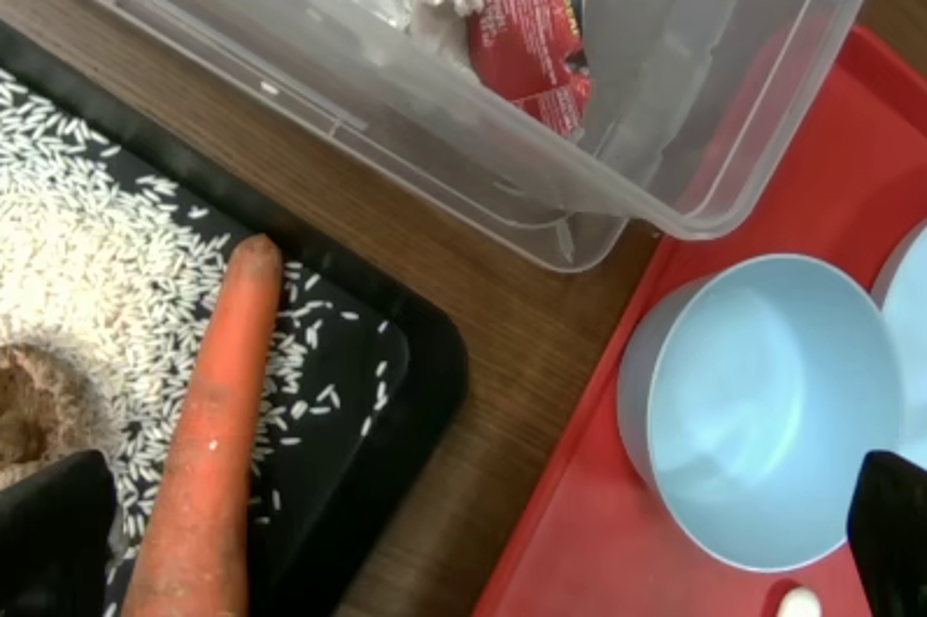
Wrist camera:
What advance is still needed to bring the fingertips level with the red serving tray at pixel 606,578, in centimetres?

About 14.3 cm

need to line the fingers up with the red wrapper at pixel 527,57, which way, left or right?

Right

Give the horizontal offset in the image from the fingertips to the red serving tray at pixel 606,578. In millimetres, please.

Right by 48 mm

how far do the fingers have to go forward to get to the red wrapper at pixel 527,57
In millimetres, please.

About 179 mm

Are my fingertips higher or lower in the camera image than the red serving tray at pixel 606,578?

Higher

